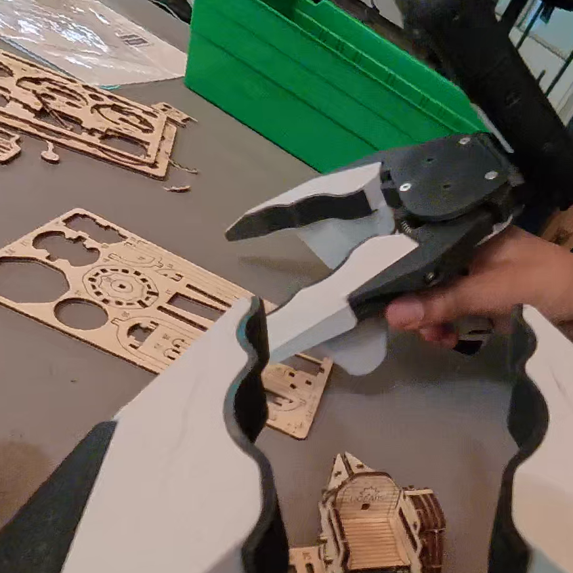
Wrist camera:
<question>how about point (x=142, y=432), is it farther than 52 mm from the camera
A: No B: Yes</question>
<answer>B</answer>
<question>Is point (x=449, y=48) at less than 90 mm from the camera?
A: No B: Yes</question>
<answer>A</answer>
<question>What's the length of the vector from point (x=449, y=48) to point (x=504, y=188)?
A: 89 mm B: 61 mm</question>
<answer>B</answer>
